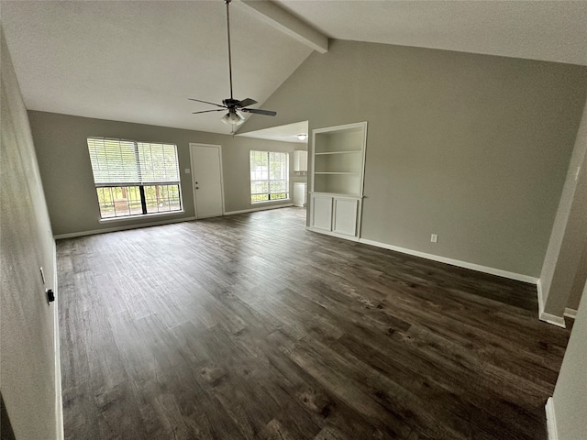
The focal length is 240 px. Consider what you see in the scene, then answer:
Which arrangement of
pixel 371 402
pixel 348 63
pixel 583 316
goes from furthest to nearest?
1. pixel 348 63
2. pixel 371 402
3. pixel 583 316

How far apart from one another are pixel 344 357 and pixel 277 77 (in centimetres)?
512

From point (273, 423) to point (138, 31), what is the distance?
14.7ft

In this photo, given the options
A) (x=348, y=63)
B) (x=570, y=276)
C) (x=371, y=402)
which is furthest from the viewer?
(x=348, y=63)

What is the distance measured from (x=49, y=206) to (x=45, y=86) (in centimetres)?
217

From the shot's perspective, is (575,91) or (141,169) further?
(141,169)

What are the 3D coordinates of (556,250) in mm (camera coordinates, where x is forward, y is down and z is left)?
(2236, 288, -2460)

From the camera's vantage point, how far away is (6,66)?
1.80 m

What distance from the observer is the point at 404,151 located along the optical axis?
3.67 m

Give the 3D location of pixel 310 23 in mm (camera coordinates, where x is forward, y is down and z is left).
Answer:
(3543, -2918, -252)

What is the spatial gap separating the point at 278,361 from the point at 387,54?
4255 mm

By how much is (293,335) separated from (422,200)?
2817mm

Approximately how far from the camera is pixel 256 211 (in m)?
7.82

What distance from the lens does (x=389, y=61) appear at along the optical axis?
11.8 feet

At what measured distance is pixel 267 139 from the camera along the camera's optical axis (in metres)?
7.95

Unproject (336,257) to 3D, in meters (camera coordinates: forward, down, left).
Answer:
(3.72, 0.58, -0.66)

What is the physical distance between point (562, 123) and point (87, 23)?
5496mm

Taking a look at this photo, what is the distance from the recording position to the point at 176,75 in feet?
13.4

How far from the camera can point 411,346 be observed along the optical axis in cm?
187

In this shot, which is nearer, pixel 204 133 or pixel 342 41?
pixel 342 41

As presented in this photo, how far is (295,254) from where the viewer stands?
383 centimetres

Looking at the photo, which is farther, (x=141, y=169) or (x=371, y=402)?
(x=141, y=169)

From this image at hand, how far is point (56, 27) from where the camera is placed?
110 inches
